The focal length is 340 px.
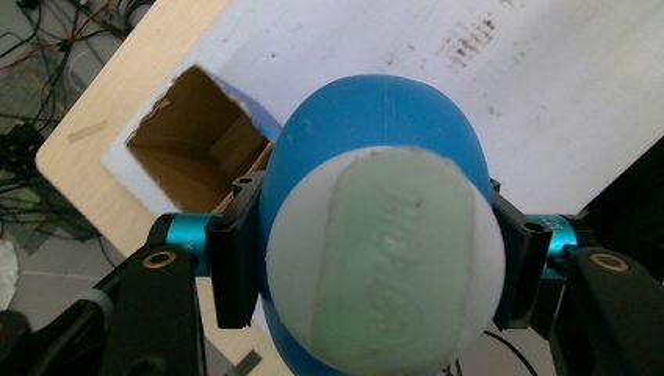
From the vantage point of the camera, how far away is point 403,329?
0.201 ft

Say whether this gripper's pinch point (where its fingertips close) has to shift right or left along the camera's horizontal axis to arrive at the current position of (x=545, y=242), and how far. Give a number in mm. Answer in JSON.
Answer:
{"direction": "right", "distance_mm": 39}

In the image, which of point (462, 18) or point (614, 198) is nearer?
point (462, 18)

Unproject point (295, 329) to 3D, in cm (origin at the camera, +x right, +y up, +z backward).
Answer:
(-0.7, -2.7, -6.4)

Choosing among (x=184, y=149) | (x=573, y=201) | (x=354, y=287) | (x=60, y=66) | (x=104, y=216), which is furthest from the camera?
(x=60, y=66)

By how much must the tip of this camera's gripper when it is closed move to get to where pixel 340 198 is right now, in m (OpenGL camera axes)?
(-0.009, 0.005, 0.051)

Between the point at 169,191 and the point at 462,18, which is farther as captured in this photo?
the point at 462,18

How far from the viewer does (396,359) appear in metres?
0.062

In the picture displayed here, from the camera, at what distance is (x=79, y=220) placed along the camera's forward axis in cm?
122.0

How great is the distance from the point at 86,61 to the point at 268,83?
119.1cm

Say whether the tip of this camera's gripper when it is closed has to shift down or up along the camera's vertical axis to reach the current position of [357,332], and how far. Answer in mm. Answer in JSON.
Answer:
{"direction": "down", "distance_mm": 20}

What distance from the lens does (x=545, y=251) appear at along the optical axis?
7.9 cm

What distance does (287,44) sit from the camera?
17.29 inches

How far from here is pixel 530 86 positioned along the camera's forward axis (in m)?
0.410

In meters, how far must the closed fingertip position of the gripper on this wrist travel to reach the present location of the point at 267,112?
0.350

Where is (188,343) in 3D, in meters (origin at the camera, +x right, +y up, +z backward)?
(-0.022, -0.024, -0.051)

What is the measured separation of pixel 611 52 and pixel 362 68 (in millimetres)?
295

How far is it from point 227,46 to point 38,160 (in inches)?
13.74

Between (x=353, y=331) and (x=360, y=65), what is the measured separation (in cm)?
41.2

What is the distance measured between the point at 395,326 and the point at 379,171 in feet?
0.093

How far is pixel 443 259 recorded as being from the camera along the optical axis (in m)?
0.061

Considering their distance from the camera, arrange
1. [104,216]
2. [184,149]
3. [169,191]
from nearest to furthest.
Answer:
[169,191] < [184,149] < [104,216]

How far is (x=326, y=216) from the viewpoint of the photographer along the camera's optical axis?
62 mm

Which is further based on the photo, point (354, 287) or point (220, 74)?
point (220, 74)

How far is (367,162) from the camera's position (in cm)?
6.1

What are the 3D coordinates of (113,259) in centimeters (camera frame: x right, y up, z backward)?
(-82.2, -27.4, -127.6)

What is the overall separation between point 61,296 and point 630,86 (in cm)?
176.3
